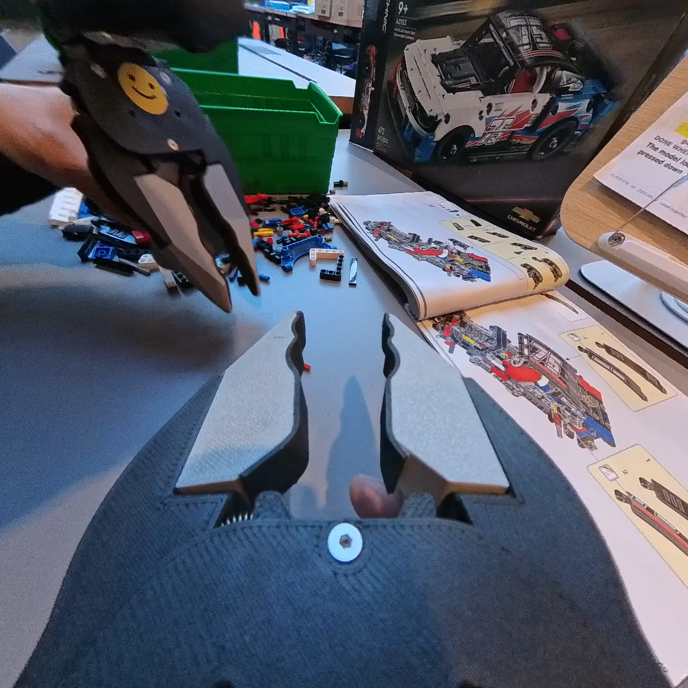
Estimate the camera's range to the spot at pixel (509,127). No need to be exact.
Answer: 40 cm.
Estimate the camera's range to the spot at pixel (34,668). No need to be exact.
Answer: 4 cm.
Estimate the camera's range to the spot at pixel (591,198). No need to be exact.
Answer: 30 cm.
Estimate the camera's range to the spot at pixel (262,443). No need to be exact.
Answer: 7 cm.
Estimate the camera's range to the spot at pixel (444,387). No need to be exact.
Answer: 9 cm.
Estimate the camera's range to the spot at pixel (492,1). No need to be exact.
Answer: 36 cm.
